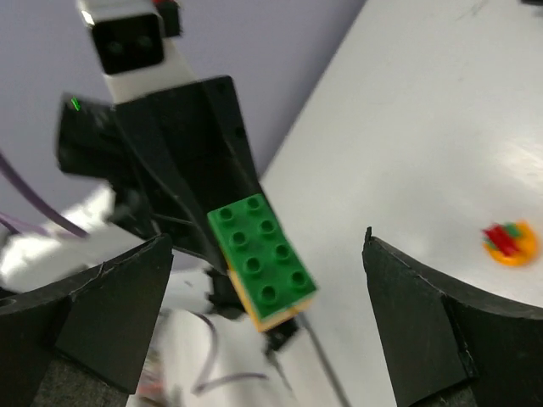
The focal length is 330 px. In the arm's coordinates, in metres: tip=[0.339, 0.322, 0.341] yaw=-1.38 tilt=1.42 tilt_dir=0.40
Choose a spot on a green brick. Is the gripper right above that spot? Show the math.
Green brick: pixel (276, 280)
Where the gripper would land: (540, 305)
Error right in the image: about -0.012 m
Error up in the image: about -0.013 m (as if seen from straight overhead; perspective puts the point's pixel above the landing spot)
Image right, in the arm's axes = (cos(yaw), sin(yaw)) = (cos(-1.38), sin(-1.38)) = (0.190, -0.982)
Image up, in the arm's axes = (-sin(yaw), cos(yaw)) = (0.982, 0.190)
Move = error right * image right + error up * image up = -0.012 * (0.190, -0.982) + (-0.013) * (0.982, 0.190) = (-0.015, 0.009) m
Goal = tip + move = (0.339, 0.322) + (-0.015, 0.009) = (0.324, 0.331) m
Length of the move = sqrt((-0.015)^2 + 0.009^2) = 0.017 m
Lined up (within 0.02 m)? 0.017 < 0.02, so yes
